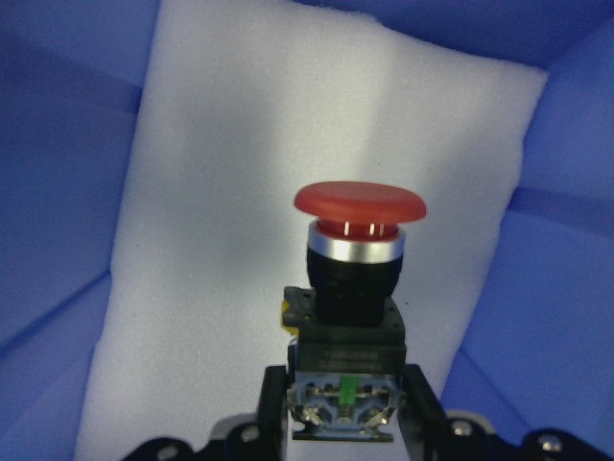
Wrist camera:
Which side of centre, left or right, is the only one the part of the bin @ (533, 365) is present in?
=> right
If a hand at the photo's centre retreats from the bin @ (533, 365), does it go right or left?
=> left
